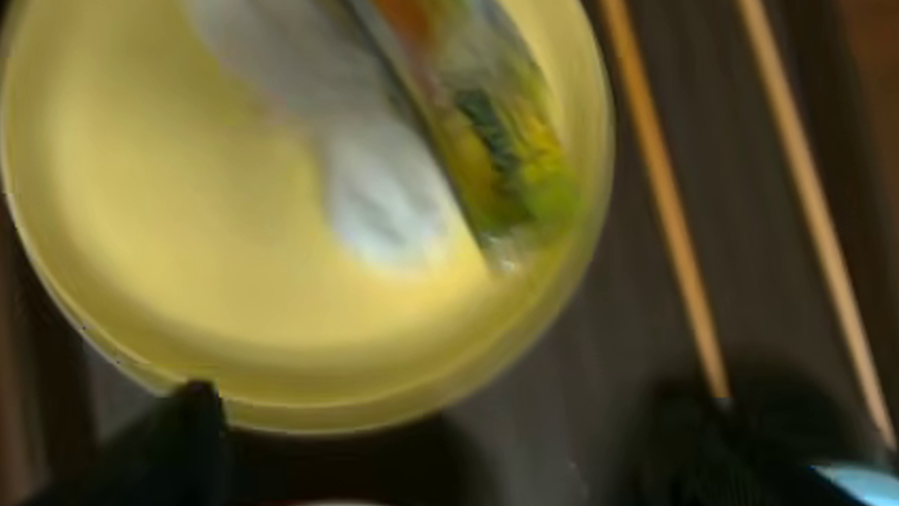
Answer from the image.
Shift the hand to face the wrapper located at column 434, row 54: how much over and up or down, in cm? Answer: About 0.3 centimeters to the right and 0.8 centimeters up.
gripper pushed 7.6 centimeters where it points... still short of the wrapper located at column 434, row 54? (Y/N) Answer: Y
